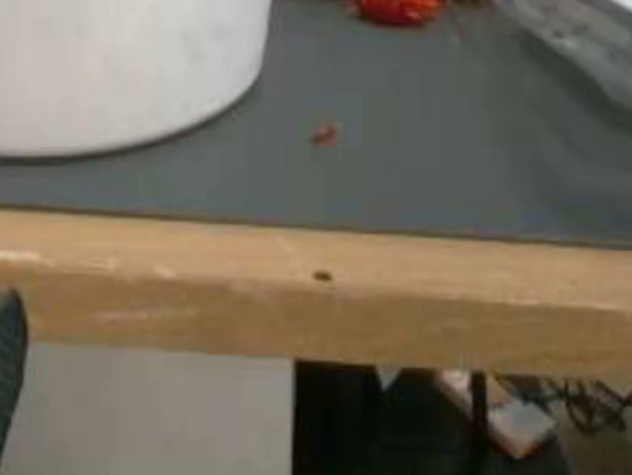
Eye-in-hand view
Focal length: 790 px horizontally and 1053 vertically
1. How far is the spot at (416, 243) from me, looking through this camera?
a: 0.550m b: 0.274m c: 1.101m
b
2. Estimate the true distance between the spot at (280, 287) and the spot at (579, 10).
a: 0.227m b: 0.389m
a
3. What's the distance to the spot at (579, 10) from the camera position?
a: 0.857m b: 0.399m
b
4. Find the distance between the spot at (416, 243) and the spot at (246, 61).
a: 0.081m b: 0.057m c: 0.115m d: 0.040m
c
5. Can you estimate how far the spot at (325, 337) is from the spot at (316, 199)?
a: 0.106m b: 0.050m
b
